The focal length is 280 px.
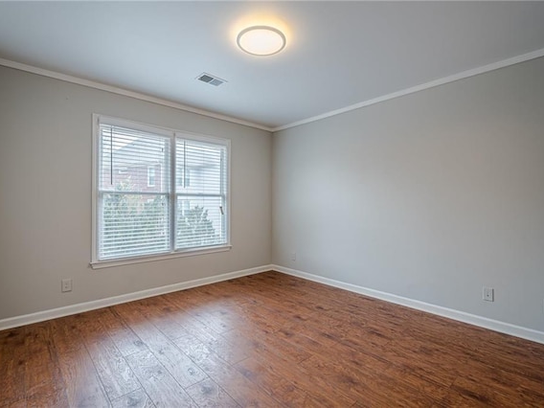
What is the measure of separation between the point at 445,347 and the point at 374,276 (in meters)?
1.35

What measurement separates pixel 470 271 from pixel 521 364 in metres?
0.96

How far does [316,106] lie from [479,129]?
6.55 feet

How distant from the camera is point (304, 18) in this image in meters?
2.13

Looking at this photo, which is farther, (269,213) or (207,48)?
(269,213)

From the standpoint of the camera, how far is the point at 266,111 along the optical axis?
426cm

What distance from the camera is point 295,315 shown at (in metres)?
3.12

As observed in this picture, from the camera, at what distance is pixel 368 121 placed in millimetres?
3822

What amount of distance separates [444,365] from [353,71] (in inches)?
111

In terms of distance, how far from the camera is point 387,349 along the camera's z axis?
7.88 ft

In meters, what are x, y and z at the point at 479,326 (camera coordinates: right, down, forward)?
(2.13, 1.25, 2.85)

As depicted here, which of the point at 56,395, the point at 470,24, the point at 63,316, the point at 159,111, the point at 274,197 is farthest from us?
the point at 274,197

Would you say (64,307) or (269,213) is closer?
(64,307)

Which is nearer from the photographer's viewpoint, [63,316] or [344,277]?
[63,316]

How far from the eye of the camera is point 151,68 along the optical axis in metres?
2.92

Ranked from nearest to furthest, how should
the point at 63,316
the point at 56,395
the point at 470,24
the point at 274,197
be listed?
the point at 56,395
the point at 470,24
the point at 63,316
the point at 274,197

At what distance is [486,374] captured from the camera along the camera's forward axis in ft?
6.75

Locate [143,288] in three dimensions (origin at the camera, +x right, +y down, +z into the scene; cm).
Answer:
(-168, 111, 364)

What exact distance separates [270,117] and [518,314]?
12.9ft

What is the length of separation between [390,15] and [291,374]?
9.06 feet

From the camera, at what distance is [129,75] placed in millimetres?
3073

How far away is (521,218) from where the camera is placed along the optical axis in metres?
2.66

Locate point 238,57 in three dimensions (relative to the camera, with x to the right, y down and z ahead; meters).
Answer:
(-0.33, -1.42, 2.70)
